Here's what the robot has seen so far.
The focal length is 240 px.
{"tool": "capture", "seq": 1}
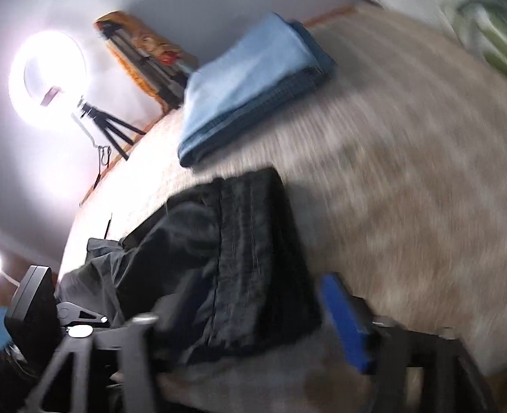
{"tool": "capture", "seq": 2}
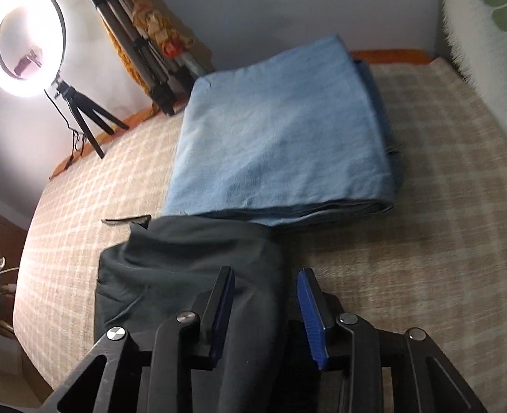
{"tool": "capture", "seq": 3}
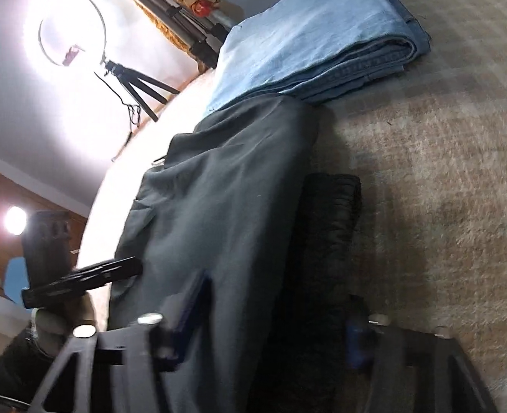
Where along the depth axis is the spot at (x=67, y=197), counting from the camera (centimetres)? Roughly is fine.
Around 149 centimetres.
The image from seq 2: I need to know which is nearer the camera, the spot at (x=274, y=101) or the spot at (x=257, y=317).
The spot at (x=257, y=317).
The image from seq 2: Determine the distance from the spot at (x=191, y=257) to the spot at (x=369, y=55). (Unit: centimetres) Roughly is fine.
Somewhere around 43 centimetres.
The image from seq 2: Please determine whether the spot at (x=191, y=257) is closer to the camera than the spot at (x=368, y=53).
Yes
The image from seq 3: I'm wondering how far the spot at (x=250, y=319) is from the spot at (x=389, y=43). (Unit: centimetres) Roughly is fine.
Close to 18 centimetres.
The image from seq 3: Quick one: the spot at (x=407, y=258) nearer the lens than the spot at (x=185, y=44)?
Yes
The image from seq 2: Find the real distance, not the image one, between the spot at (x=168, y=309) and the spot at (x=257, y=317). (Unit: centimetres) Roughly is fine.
Close to 8 centimetres.
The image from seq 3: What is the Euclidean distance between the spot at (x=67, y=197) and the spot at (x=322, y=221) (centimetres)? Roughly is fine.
That's roughly 208 centimetres.
